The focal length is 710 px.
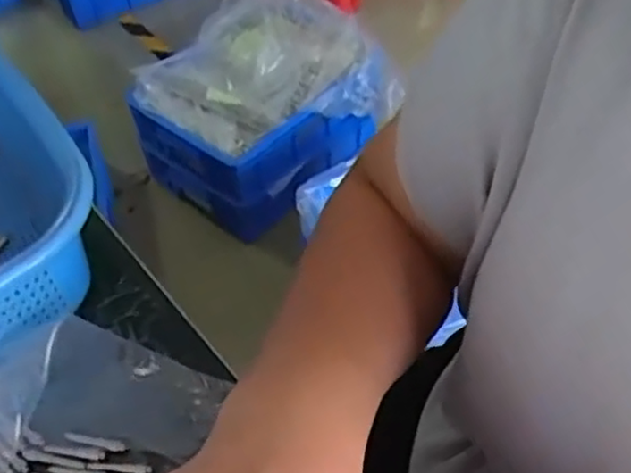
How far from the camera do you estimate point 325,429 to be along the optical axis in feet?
0.847

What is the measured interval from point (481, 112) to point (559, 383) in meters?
0.111

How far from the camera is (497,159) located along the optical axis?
0.295 metres

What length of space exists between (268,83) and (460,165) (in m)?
1.020

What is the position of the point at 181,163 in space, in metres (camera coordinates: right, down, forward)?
(-0.254, -0.136, 1.362)

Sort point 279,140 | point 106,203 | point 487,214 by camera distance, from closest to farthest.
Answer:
point 487,214
point 279,140
point 106,203

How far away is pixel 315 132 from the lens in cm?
135.3

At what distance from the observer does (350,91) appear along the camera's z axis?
131.2 cm

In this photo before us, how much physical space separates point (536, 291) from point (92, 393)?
0.197 metres

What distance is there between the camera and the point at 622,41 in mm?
228

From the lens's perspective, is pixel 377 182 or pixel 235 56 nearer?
pixel 377 182

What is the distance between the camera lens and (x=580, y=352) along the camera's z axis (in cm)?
24.4

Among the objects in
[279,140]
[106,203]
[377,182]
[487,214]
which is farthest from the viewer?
[106,203]

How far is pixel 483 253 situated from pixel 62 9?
2.117 metres

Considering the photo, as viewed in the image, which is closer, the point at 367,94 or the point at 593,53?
the point at 593,53

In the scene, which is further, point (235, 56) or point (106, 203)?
point (106, 203)

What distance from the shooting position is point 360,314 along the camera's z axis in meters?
0.326

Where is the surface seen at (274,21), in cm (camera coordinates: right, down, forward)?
(-7.7, -40.7, 139.2)

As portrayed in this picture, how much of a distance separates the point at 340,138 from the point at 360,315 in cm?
115.1

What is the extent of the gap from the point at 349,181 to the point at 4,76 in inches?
7.69

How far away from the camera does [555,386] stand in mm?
266

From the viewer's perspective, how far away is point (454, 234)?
0.359m

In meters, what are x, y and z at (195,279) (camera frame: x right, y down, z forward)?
(-0.228, 0.084, 1.343)
